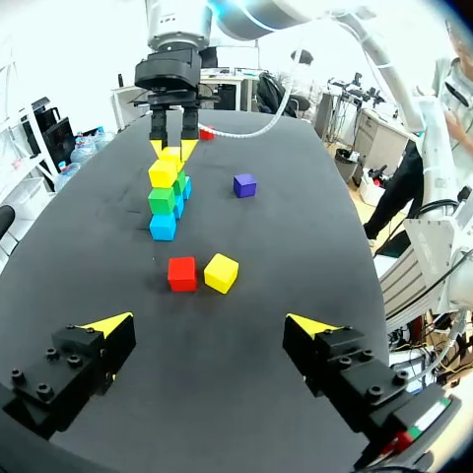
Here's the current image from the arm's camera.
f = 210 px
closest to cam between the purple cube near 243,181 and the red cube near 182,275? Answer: red cube
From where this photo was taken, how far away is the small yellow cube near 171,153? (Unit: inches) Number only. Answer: 11.6
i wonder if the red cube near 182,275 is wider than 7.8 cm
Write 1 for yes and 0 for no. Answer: 0
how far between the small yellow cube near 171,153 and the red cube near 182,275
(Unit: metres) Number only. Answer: 0.185
